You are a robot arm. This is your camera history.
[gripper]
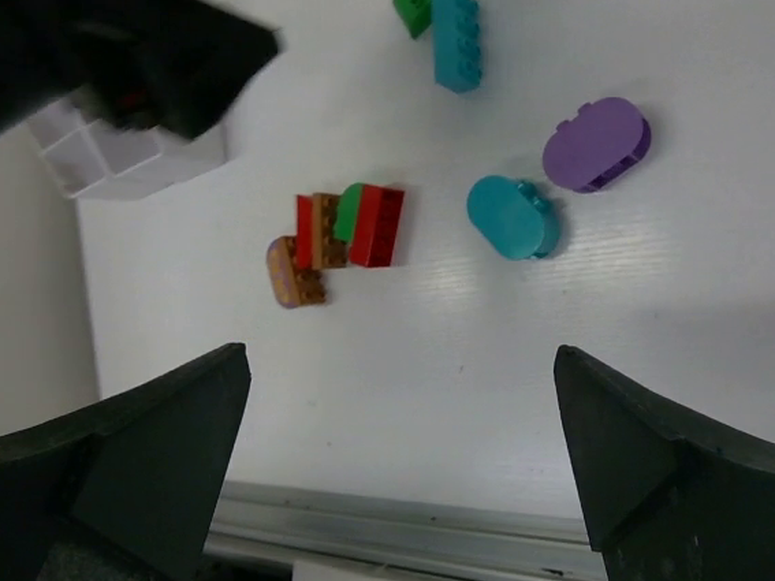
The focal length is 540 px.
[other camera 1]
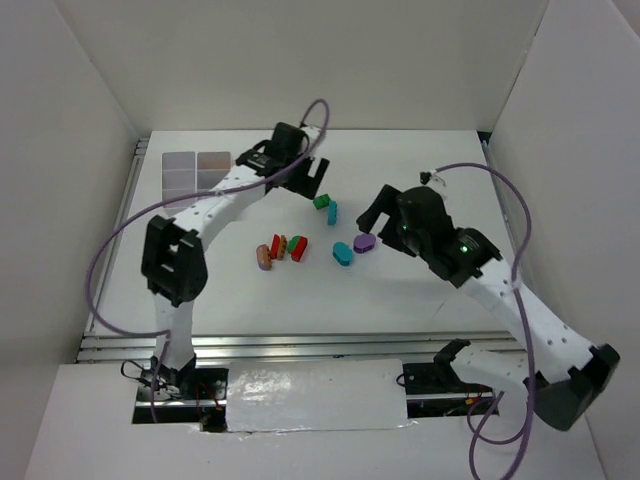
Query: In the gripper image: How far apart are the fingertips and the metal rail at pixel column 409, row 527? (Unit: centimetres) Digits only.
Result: 35.4
